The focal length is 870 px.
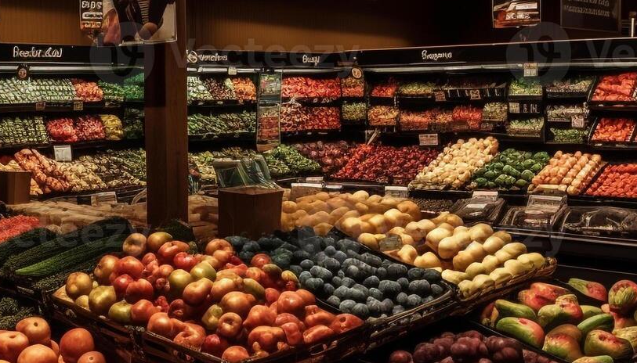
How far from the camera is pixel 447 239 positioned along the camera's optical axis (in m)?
4.36

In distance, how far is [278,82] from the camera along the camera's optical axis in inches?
323

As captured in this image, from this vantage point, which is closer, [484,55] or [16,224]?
[16,224]

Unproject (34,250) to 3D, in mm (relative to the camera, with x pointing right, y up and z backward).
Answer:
(-1316, -320, -3962)

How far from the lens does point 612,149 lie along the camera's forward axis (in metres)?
7.98

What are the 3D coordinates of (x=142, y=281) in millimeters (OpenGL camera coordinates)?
(-649, -367, -3153)

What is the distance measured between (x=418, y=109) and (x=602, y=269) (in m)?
3.39

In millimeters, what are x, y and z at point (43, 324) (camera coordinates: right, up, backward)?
(-1053, -546, -3249)

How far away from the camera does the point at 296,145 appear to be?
1050 cm

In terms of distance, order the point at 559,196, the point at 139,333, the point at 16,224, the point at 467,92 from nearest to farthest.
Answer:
the point at 139,333, the point at 16,224, the point at 559,196, the point at 467,92

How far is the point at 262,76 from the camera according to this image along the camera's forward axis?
329 inches

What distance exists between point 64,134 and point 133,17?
5880mm

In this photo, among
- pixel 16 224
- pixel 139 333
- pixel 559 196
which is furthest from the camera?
pixel 559 196

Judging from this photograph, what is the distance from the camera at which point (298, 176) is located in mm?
9951

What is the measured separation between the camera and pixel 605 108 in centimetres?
785

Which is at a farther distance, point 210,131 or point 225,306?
point 210,131

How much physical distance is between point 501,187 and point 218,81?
4145 mm

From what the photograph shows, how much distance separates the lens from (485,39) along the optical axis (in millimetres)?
17832

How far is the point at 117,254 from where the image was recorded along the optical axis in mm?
3751

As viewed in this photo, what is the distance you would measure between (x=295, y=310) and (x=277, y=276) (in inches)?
11.5

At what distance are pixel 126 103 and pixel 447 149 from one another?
374 centimetres

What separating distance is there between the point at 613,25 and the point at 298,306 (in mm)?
5748

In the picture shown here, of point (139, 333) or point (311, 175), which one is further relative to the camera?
point (311, 175)
